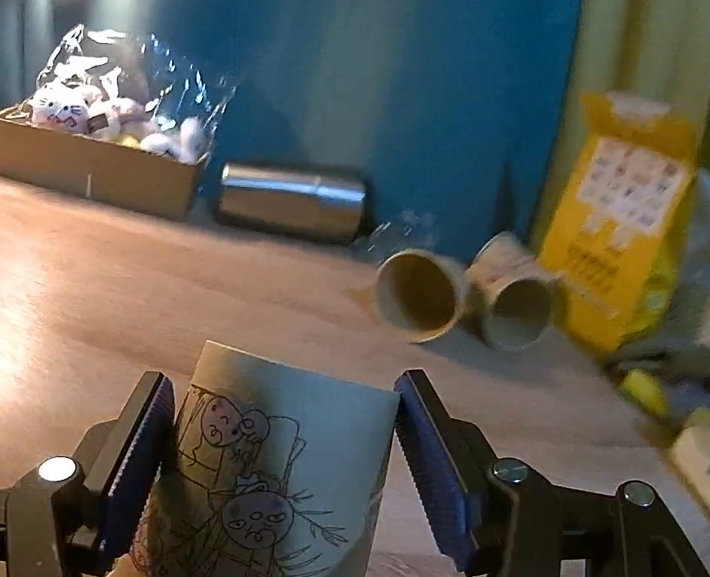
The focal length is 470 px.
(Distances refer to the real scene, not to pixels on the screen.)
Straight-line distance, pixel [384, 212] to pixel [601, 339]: 0.282 meters.
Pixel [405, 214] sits 0.524 meters from the camera.
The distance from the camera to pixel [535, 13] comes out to 0.494 meters.
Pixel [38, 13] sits 0.391 meters from the camera.
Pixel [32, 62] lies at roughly 0.427 meters from the camera.
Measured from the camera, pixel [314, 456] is 0.089 meters away.
